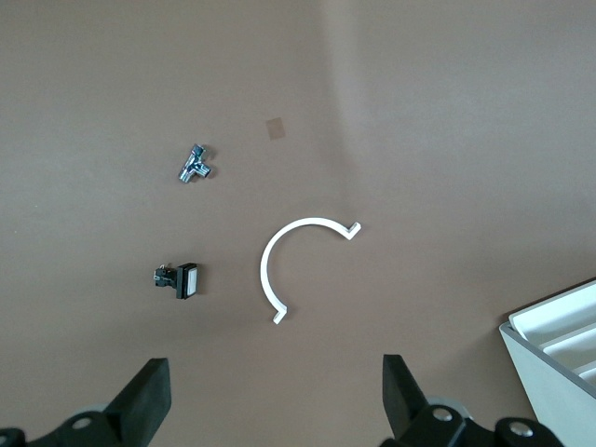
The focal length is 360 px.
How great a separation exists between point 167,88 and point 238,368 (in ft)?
1.486

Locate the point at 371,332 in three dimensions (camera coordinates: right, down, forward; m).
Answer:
(0.112, 0.168, 0.575)

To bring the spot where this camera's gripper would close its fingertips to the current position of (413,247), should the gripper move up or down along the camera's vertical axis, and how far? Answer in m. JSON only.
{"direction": "up", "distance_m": 0.032}

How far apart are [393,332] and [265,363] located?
21.1cm

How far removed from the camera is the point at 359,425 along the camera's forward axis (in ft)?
1.944

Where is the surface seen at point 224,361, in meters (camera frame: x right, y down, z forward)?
(-0.124, 0.218, 0.585)

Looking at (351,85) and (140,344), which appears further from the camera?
(140,344)

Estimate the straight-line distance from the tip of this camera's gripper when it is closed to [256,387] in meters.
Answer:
0.474

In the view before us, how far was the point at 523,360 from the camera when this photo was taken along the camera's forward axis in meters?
0.526

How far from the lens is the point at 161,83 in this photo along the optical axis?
0.539 m

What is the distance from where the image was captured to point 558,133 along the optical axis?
537mm

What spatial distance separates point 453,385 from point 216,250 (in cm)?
43.9

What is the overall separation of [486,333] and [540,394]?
0.103 metres

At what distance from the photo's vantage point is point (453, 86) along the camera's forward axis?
0.533 meters

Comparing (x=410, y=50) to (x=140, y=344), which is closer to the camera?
(x=410, y=50)

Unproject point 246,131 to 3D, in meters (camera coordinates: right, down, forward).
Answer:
(-0.082, -0.145, 0.545)

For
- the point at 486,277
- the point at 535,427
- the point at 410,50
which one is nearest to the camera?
the point at 535,427

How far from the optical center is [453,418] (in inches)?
3.98

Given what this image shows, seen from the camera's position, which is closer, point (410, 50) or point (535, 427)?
point (535, 427)

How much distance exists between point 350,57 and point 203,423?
2.061 feet

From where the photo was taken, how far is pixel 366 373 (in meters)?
0.583

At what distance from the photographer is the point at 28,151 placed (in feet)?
1.816

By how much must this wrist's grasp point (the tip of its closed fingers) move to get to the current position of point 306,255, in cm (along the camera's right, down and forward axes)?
(2.0, -1.8, 39.9)

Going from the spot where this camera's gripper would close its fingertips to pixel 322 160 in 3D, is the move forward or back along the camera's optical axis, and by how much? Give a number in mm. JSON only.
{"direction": "forward", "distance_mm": 384}

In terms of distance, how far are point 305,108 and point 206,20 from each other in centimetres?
19.5

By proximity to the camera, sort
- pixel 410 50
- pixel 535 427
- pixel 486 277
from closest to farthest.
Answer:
pixel 535 427 → pixel 410 50 → pixel 486 277

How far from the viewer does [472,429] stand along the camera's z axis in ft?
0.338
